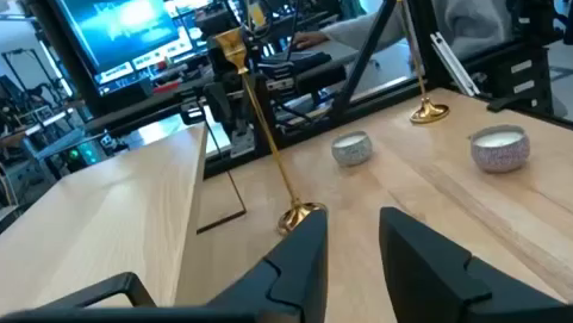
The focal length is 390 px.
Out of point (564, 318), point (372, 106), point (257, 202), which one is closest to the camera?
point (564, 318)

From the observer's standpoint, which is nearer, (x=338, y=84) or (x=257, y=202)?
(x=257, y=202)

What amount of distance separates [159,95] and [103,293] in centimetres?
100.0

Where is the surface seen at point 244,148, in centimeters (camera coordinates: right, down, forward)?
(-8.2, -2.7, 79.0)

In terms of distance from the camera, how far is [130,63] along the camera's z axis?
1141 mm

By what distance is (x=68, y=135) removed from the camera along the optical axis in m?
4.85

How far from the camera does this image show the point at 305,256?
2.94 inches

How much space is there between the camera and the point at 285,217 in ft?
1.66

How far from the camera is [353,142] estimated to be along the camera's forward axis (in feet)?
1.87

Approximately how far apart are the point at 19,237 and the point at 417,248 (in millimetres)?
366

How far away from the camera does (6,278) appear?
26.9cm

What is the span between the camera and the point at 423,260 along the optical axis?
0.07 m

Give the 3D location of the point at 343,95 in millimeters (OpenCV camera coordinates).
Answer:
(115, -130, 758)

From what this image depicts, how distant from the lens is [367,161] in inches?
22.52

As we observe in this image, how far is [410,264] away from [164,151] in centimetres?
39.4

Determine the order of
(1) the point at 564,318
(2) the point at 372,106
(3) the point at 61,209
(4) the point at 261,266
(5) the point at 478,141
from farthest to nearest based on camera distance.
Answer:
1. (2) the point at 372,106
2. (5) the point at 478,141
3. (3) the point at 61,209
4. (4) the point at 261,266
5. (1) the point at 564,318

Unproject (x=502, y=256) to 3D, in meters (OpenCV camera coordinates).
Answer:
(0.182, 0.081, 0.313)

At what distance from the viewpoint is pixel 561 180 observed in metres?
0.37

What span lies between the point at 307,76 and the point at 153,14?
634 millimetres

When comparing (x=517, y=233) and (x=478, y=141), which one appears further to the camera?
(x=478, y=141)

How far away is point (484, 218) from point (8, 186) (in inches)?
187.66

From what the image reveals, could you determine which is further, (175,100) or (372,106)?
(175,100)

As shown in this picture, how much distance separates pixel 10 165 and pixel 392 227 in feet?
17.67
